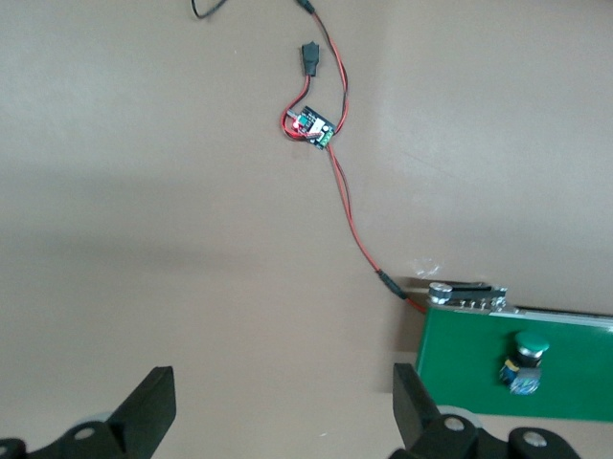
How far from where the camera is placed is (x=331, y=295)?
533mm

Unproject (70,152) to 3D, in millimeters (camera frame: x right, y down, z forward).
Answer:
(-301, -102, 463)

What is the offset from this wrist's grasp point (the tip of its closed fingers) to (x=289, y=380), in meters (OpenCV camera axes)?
(-0.019, 0.157, 0.390)

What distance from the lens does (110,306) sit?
0.507m

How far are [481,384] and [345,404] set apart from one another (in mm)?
200

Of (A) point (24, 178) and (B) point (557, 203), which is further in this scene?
(B) point (557, 203)

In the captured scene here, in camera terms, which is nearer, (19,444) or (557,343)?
(19,444)

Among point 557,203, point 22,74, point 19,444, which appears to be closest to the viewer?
point 19,444

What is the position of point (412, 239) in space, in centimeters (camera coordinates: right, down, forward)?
(14.6, 0.8, 52.7)

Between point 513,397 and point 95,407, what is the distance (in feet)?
1.956

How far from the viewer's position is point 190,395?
1.787ft

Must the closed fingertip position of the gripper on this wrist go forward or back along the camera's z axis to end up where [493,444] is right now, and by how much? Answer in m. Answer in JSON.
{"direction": "back", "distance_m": 0.061}

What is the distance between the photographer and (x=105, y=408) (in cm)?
53.6

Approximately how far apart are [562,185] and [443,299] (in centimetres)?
25.3

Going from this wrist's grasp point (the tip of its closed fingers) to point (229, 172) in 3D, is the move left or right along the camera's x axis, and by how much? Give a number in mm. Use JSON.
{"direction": "left", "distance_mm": 95}

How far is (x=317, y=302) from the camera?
533 mm

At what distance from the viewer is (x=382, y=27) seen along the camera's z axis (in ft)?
1.532

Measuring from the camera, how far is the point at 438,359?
1.618 ft

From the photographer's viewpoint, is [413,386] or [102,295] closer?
[413,386]

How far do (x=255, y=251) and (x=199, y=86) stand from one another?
0.224m

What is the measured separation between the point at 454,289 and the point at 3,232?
0.596 m

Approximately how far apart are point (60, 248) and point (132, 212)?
0.350ft

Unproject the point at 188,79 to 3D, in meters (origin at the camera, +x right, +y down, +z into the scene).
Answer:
(-0.151, -0.192, 0.459)

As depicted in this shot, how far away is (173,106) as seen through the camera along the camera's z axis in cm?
46.4

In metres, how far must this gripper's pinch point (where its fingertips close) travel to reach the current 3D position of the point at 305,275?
0.359

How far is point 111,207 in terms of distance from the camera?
0.481 m

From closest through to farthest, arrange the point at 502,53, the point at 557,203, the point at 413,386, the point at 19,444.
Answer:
the point at 19,444 < the point at 413,386 < the point at 502,53 < the point at 557,203
